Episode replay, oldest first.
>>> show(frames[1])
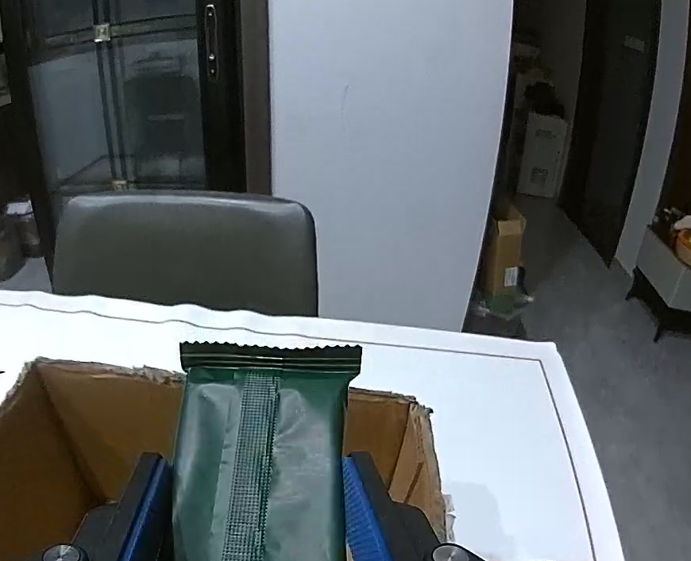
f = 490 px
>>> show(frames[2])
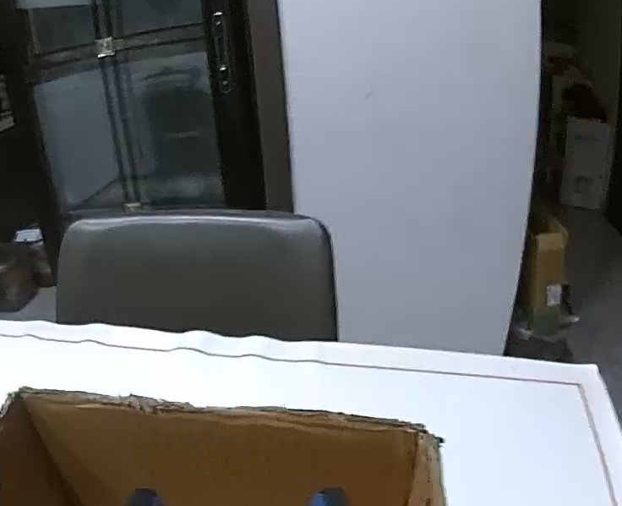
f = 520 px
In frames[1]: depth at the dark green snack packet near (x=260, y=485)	0.11 m
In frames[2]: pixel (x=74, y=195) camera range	1.55 m
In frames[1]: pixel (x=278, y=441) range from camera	0.12 m
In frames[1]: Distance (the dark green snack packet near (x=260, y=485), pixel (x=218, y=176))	1.36 m
